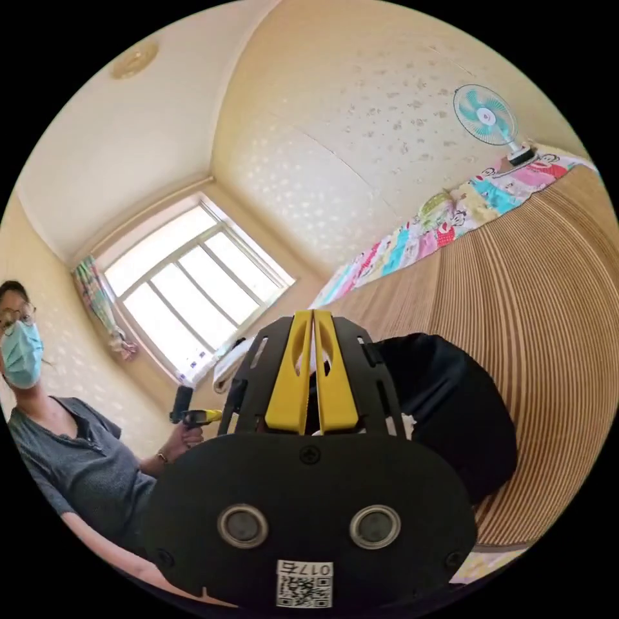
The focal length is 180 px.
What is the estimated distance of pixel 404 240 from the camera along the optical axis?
49.35 inches

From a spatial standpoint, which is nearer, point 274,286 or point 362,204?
point 362,204

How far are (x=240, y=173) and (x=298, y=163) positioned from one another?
1.12m

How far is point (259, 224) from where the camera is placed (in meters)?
2.72

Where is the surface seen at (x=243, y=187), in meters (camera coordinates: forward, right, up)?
(2.370, -1.087, 2.027)

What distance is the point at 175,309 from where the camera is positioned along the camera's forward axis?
211.2 centimetres

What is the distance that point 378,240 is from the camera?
1866 mm

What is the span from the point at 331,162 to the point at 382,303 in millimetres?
1675

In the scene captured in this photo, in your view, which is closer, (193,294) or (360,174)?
(360,174)

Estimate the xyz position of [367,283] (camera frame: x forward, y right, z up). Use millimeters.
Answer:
(1213, 388, 218)

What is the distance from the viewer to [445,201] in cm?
92.7

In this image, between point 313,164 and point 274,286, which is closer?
point 313,164

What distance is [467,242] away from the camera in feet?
1.83

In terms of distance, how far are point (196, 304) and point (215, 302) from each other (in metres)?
0.28

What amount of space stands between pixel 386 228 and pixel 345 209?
50.3cm

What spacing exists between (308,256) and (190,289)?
72.20 inches

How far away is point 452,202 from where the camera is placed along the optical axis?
2.937ft

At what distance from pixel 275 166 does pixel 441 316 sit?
2499 mm

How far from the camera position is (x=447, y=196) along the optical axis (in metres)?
0.95

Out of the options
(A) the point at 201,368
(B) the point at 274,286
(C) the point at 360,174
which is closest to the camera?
(C) the point at 360,174

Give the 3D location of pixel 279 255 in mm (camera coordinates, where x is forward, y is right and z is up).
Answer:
(2738, -500, 929)

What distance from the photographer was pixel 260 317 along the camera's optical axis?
243.4 centimetres

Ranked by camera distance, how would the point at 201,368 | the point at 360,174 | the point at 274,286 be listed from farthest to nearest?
the point at 274,286
the point at 201,368
the point at 360,174
